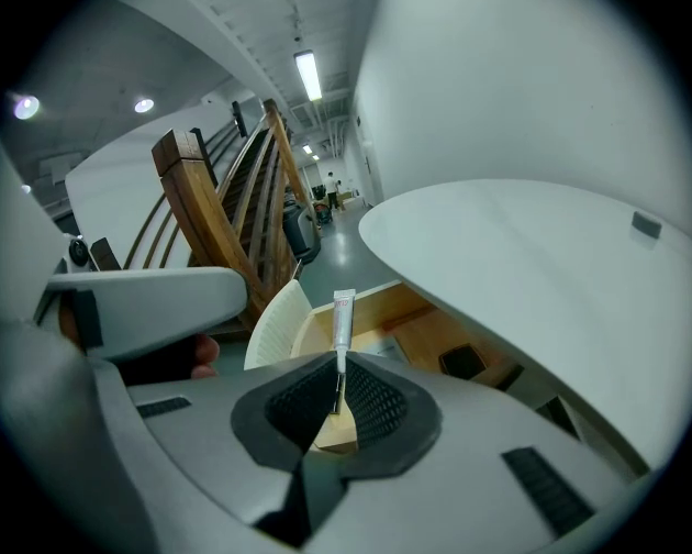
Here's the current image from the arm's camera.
Prompt: In this image, which is closer: the spot at pixel (250,166) or the spot at pixel (356,245)?
(A) the spot at pixel (250,166) (B) the spot at pixel (356,245)
Response: A

Prompt: I'd like the distance from the camera to the spot at pixel (381,377).
(A) 8 centimeters (B) 2 centimeters (C) 4 centimeters (D) 14 centimeters
Response: A

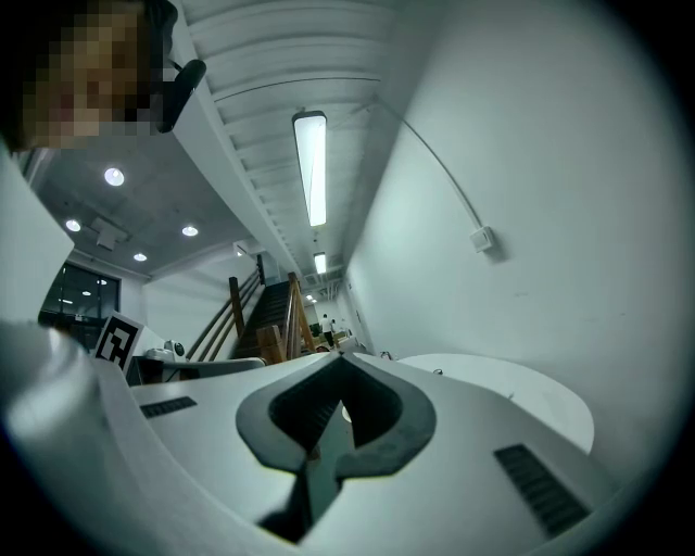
Prompt: In this image, which is closer: the spot at pixel (412,244) or the spot at pixel (426,241)?
(A) the spot at pixel (426,241) (B) the spot at pixel (412,244)
Response: A

Prompt: I'd like the distance from the camera to the spot at pixel (340,156).
(A) 79 centimeters (B) 253 centimeters (C) 141 centimeters (D) 44 centimeters
Response: C

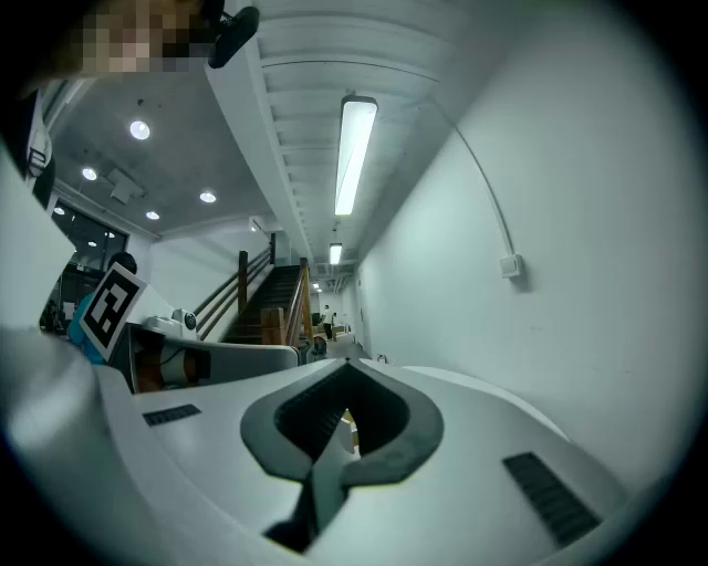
Prompt: In this image, which is closer: the spot at pixel (393,259) or the spot at pixel (323,212)?
(A) the spot at pixel (393,259) (B) the spot at pixel (323,212)
Response: A

Prompt: I'd like the distance from the camera to the spot at pixel (315,213).
(A) 469 centimeters (B) 115 centimeters (C) 233 centimeters
Response: C

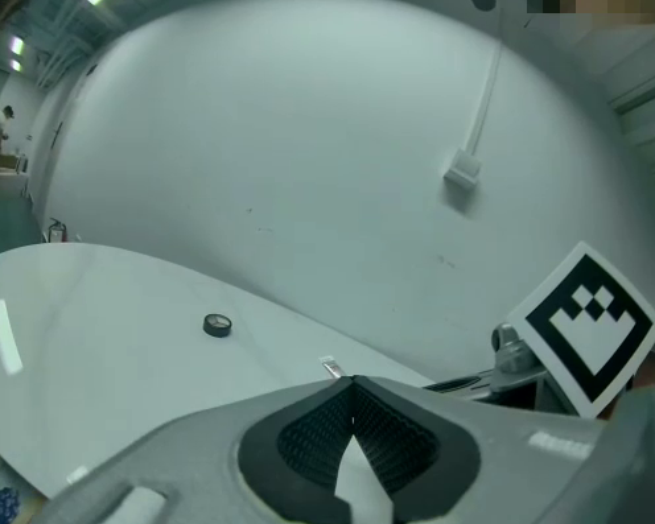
Prompt: In this image, which is closer: the spot at pixel (410,186) or the spot at pixel (188,310)?
(A) the spot at pixel (188,310) (B) the spot at pixel (410,186)
Response: A

Prompt: I'd like the distance from the camera to the spot at pixel (485,362).
(A) 49 centimeters (B) 73 centimeters
Response: A

